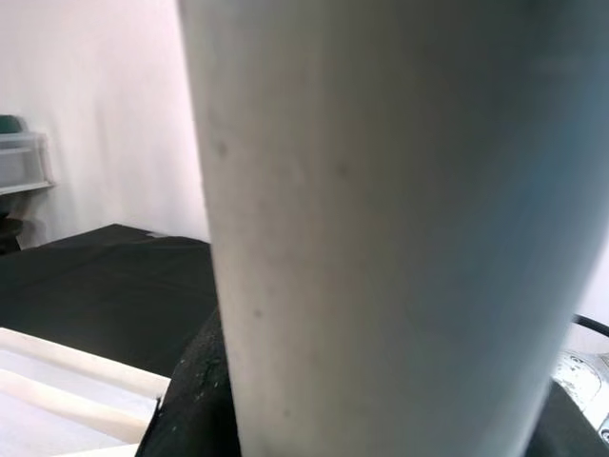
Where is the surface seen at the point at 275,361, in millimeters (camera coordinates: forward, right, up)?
(57, -5, -20)

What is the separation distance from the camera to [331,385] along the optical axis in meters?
0.056

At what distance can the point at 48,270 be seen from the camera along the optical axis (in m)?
0.794

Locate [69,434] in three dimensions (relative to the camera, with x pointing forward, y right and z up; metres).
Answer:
(0.345, -0.216, -0.189)

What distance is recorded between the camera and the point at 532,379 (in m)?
0.058

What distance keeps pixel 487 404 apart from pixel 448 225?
30mm

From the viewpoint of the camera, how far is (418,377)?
0.054 meters

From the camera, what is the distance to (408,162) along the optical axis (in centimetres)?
4.5

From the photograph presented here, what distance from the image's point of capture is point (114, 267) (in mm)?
800

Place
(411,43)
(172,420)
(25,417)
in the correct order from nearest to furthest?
(411,43) < (172,420) < (25,417)

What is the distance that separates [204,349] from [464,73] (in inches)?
2.47

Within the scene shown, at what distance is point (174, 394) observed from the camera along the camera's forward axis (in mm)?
68

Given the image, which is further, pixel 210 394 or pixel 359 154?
pixel 210 394

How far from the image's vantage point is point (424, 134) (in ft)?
0.146

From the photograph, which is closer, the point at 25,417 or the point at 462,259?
the point at 462,259

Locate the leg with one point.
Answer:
(381,228)

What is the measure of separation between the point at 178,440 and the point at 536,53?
0.073 meters
